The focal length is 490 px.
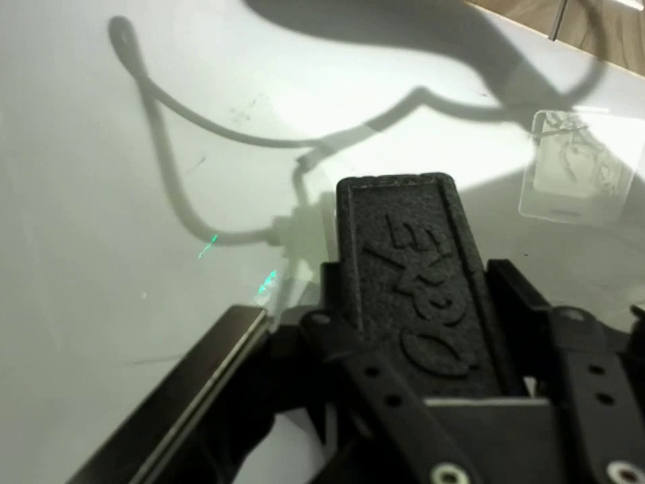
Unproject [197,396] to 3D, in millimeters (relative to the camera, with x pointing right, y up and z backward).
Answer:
(-23, -29, -92)

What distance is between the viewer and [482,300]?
0.142 m

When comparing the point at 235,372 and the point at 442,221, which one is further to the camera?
the point at 442,221

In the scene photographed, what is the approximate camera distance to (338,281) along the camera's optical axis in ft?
0.496

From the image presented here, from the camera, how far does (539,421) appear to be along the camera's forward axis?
89 millimetres

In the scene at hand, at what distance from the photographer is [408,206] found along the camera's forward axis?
17.4 cm

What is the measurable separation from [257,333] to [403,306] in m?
0.047

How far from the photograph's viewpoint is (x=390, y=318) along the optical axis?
13.9 cm

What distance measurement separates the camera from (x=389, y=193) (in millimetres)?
178

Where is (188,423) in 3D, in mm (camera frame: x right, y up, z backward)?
(-23, -32, -87)

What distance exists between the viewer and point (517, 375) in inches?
4.92

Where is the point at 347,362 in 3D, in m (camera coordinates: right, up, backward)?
(0.005, -0.024, -0.097)

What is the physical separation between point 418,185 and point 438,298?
5.4cm

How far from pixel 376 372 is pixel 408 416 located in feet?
0.049

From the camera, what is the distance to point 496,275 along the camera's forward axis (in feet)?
0.485

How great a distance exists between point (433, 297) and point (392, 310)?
0.013 m

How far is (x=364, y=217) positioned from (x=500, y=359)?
0.066m

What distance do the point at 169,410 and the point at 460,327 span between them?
82mm

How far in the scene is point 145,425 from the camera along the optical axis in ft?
0.281
